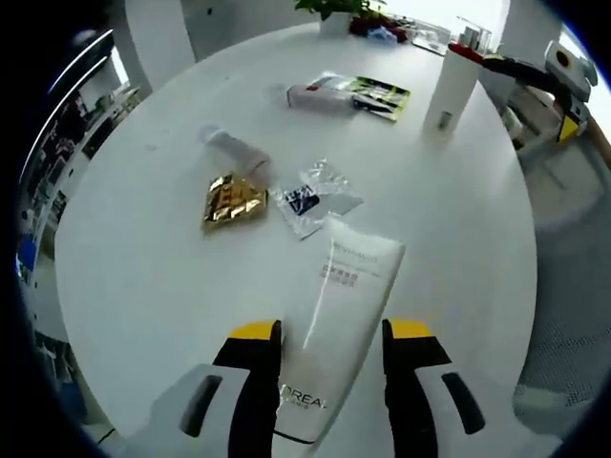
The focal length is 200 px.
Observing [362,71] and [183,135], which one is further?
[362,71]

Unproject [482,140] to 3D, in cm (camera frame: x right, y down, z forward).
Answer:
(24.3, -14.8, 21.8)

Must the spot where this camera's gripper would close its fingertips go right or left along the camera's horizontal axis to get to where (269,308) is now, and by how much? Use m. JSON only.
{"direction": "left", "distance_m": 0.037}

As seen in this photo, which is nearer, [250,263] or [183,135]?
[250,263]

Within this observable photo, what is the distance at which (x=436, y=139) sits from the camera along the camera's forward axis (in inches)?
8.20

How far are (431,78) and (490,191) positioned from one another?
34.5cm

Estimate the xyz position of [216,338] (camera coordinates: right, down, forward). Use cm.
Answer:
(-8.2, 7.7, 12.2)

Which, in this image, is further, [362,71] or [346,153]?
[362,71]

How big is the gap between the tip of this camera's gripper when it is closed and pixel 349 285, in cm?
2.9

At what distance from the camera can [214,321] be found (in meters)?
0.13

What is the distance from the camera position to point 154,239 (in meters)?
0.15

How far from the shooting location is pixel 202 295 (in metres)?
0.14

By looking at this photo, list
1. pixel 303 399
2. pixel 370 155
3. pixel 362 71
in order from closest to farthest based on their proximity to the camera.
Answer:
pixel 303 399
pixel 370 155
pixel 362 71

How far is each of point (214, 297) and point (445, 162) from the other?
0.26 m

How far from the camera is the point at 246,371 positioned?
0.06 metres

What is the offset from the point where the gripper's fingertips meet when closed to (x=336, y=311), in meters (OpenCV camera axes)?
(0.010, 0.002, 0.008)

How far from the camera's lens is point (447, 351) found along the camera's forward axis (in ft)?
0.38

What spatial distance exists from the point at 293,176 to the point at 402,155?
0.12 metres

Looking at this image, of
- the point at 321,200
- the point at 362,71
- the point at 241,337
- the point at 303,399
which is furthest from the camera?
the point at 362,71

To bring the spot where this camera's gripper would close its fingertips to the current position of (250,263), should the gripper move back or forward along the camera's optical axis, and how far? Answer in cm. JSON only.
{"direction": "forward", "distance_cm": 2.2}

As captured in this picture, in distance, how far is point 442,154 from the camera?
0.646 feet

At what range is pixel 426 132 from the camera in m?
0.21

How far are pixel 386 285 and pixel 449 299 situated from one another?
0.06m

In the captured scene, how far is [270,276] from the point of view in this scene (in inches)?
5.60

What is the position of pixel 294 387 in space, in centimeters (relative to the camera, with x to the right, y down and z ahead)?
(-2.2, 10.4, 10.9)

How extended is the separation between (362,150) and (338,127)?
47mm

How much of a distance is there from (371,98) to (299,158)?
16.1 cm
